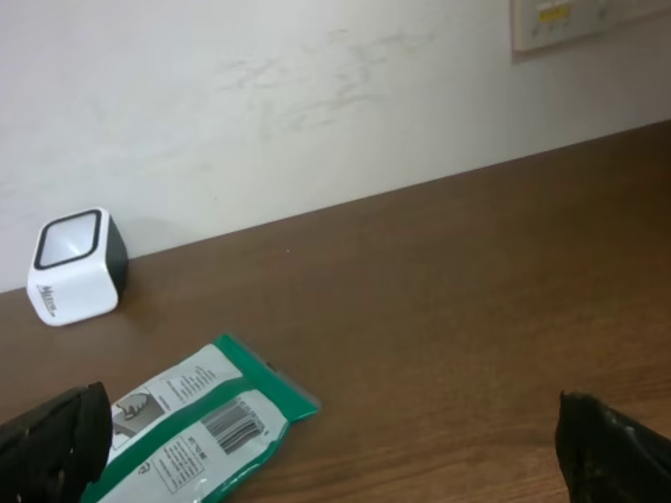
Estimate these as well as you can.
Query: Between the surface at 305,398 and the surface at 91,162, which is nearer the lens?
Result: surface at 305,398
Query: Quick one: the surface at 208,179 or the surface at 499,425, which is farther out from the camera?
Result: surface at 208,179
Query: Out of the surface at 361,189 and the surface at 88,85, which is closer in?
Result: surface at 88,85
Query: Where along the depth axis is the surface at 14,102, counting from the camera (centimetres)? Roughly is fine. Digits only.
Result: 52
